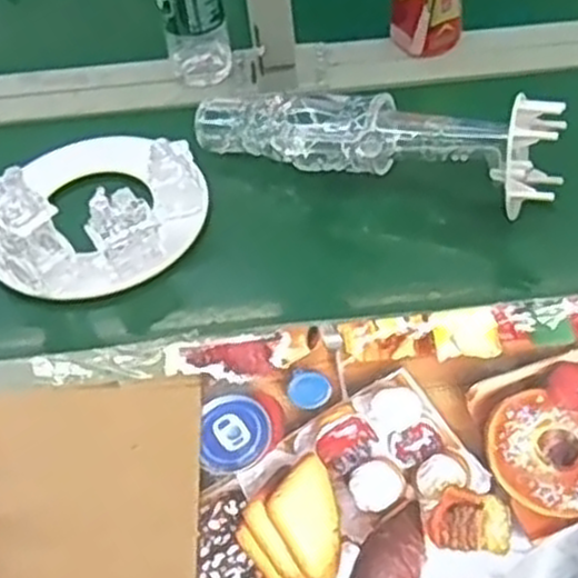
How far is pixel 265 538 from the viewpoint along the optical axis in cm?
56.1

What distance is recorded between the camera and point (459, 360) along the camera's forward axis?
0.635 meters

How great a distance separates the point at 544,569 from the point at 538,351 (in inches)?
8.01

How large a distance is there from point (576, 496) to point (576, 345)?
125mm

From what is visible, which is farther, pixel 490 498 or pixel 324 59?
pixel 324 59

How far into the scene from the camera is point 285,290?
0.806 metres

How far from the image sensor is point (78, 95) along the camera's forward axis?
0.887 metres

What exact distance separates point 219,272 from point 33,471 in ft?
0.817

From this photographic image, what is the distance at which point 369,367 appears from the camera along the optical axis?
638 mm

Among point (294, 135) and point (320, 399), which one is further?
point (294, 135)

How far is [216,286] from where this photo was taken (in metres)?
0.782

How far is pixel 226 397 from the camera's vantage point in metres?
0.628

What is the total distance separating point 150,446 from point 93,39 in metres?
0.830

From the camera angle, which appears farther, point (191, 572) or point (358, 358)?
point (358, 358)

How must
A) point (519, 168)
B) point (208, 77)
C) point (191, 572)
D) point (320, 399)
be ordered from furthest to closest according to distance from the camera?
point (208, 77) → point (519, 168) → point (320, 399) → point (191, 572)

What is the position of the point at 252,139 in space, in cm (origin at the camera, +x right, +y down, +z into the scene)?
(-3.3, -13.7, 77.9)

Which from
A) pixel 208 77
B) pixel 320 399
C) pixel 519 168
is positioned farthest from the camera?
pixel 208 77

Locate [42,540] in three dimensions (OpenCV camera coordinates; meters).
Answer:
(-0.151, 0.154, 0.564)

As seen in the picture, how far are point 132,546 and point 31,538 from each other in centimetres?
6.2

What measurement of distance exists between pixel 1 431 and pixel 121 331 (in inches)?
5.71

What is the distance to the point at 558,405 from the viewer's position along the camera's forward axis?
605 mm

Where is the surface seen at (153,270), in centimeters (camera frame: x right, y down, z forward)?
(-11.2, -1.6, 73.0)

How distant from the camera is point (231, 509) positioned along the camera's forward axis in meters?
0.577
